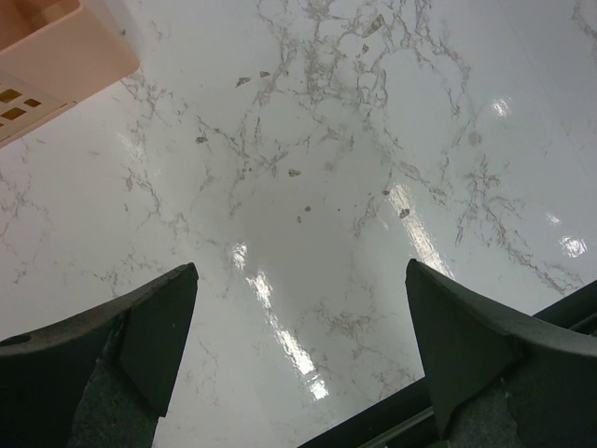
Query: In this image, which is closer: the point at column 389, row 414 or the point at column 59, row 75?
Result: The point at column 59, row 75.
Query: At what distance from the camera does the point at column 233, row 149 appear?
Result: 0.319m.
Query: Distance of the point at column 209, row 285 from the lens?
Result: 0.319m.
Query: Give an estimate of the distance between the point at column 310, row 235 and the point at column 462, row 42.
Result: 0.221m.
